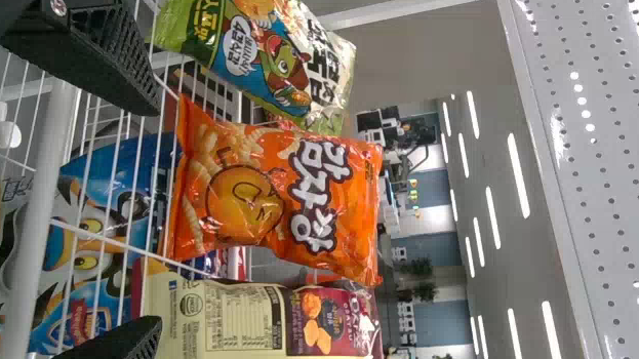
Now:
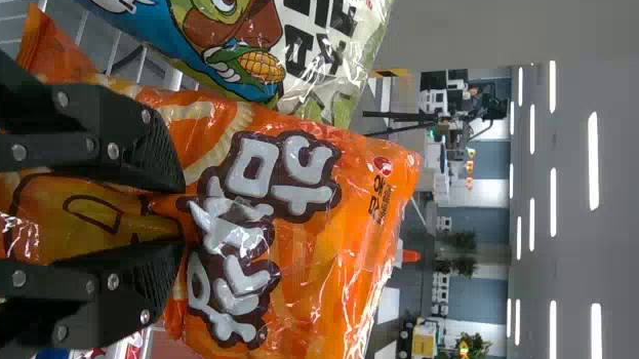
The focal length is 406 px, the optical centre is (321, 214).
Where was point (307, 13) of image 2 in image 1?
[318, 72]
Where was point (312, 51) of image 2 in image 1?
[322, 90]
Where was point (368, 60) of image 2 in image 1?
[346, 95]
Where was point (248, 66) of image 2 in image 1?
[295, 97]
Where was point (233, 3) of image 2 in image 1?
[286, 69]
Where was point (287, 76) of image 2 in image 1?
[312, 102]
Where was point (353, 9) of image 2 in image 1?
[337, 69]
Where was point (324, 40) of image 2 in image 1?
[326, 84]
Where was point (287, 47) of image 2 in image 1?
[311, 88]
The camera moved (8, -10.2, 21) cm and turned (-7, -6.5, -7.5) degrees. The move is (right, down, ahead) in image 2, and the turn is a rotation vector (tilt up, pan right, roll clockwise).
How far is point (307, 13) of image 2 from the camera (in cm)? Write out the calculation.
In image 1: (318, 72)
Lens distortion: small
Without the rotation = (318, 72) rotated by (7, 6.5, 7.5) degrees = (388, 16)
Parallax in x = 388 - 307 = 81 px
Pixels from centre = 388 - 321 = 67 px
Depth = (focal length * move right - pixels from centre * move ahead) / parallax = (406 * 8 - 67 * 21) / 81 = (3248 - 1407) / 81 = 1841 / 81 = 22.7 cm
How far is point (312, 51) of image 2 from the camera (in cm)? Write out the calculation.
In image 1: (322, 90)
Lens distortion: small
Without the rotation = (322, 90) rotated by (7, 6.5, 7.5) degrees = (390, 36)
Parallax in x = 390 - 312 = 78 px
Pixels from centre = 390 - 321 = 69 px
Depth = (focal length * move right - pixels from centre * move ahead) / parallax = (406 * 8 - 69 * 21) / 78 = (3248 - 1449) / 78 = 1799 / 78 = 23.1 cm
